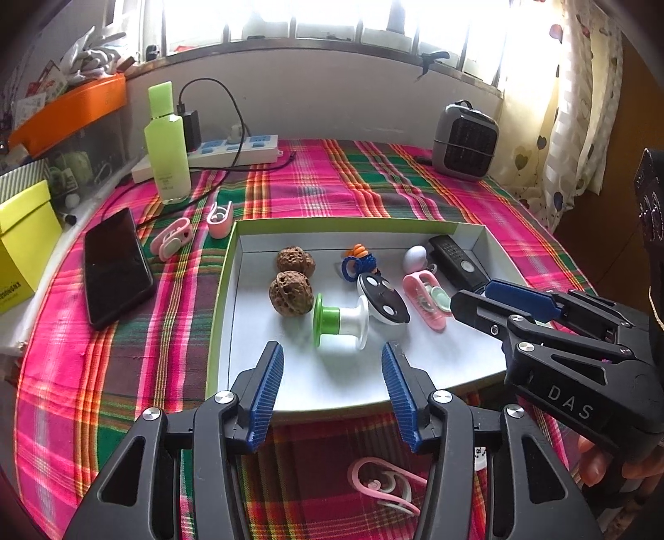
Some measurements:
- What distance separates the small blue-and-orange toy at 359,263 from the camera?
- 19.3 centimetres.
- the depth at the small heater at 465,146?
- 34.6 centimetres.
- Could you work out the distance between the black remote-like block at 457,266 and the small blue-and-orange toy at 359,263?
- 8.5 centimetres.
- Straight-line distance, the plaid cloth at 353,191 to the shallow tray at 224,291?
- 21.0 centimetres.
